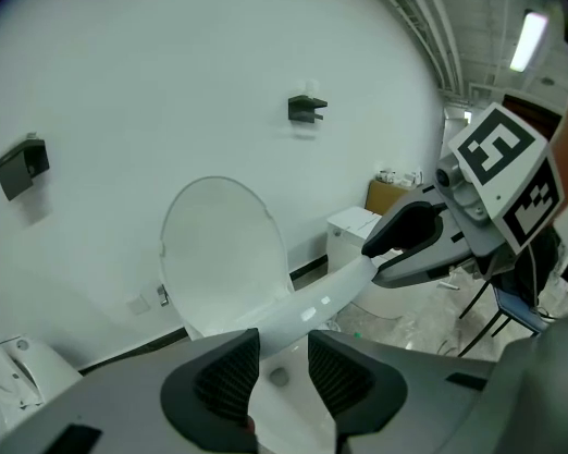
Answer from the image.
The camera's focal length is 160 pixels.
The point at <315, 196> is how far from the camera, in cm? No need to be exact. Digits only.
101
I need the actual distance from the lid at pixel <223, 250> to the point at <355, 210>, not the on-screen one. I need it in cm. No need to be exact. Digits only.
93
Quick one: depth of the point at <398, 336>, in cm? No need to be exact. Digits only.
71
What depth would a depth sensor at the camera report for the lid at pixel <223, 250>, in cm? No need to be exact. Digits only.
41
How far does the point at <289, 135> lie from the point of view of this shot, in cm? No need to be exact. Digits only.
76
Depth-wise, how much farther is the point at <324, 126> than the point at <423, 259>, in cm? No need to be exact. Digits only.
74
